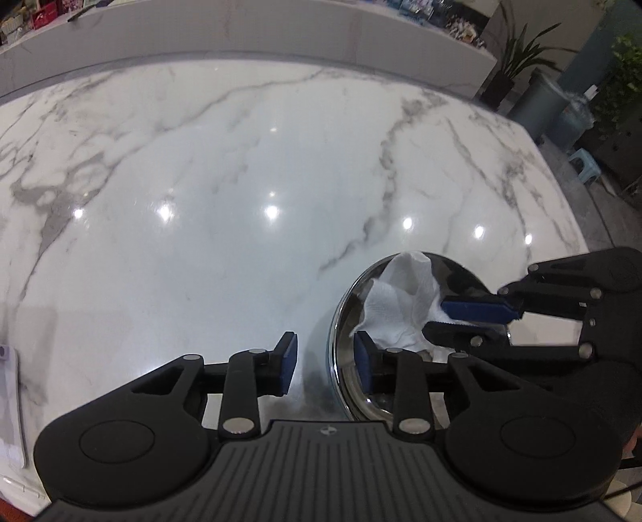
Need depth of the point at (476, 72) from the camera.
1: 121.7 centimetres 2: 33.2 centimetres 3: 63.6 centimetres
=> 1
Which is further off, the point at (423, 393) or the point at (324, 396)?
1: the point at (324, 396) 2: the point at (423, 393)
=> 1
Depth reading at the point at (385, 176)?
1: 15.2 centimetres 2: 32.1 centimetres
=> 2
Straight-line distance, the point at (490, 269) to the point at (437, 129)?
1: 133.0 centimetres 2: 23.3 centimetres 3: 74.5 centimetres 4: 41.7 centimetres
=> 2
Can you estimate how far the point at (107, 173) is from the point at (385, 176)?
1: 50.5 centimetres 2: 83.1 centimetres 3: 30.7 centimetres 4: 136.7 centimetres
=> 3
The point at (107, 173): less than 13 centimetres from camera?
1: Yes 2: No
=> 2
